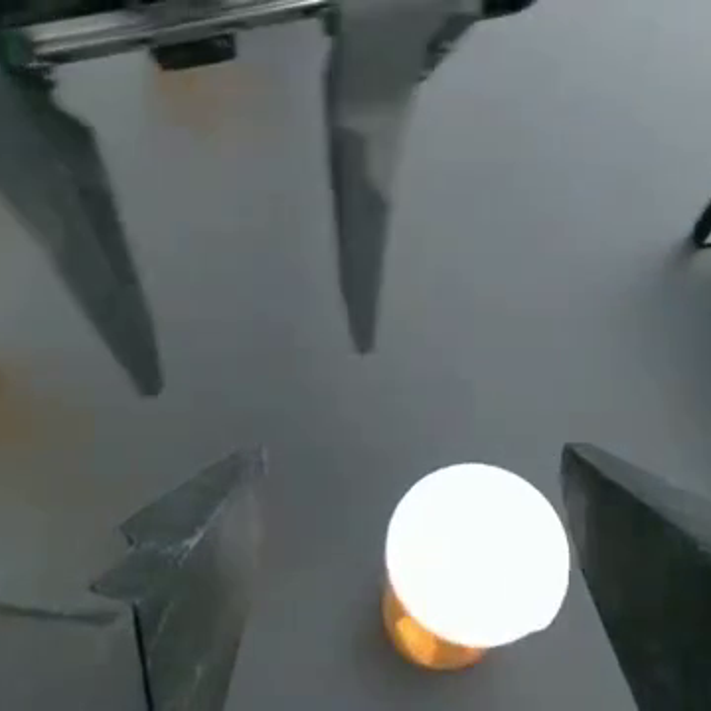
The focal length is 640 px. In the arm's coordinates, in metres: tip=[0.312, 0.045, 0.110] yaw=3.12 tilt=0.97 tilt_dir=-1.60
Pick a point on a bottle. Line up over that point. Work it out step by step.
Bottle: at (476, 563)
Going straight down, the gripper lands at: (392, 572)
Gap right in the picture ≈ 0.021 m
Gap up in the picture ≈ 0.001 m
Picture right, in the arm's axes = (cos(yaw), sin(yaw)) = (cos(3.12), sin(3.12)) = (-1.000, 0.022)
Picture up, in the arm's axes = (-sin(yaw), cos(yaw)) = (-0.022, -1.000)
Move = gap right × picture right + gap up × picture up = 0.021 × (-1.000, 0.022) + 0.001 × (-0.022, -1.000) = (-0.021, -0.001) m
Target = tip + move = (0.312, 0.045) + (-0.021, -0.001) = (0.291, 0.044) m
Length of the move = √((-0.021)² + (-0.001)²) = 0.021 m
Already lined up (within 0.02 m)? 0.021 ≥ 0.02, so no
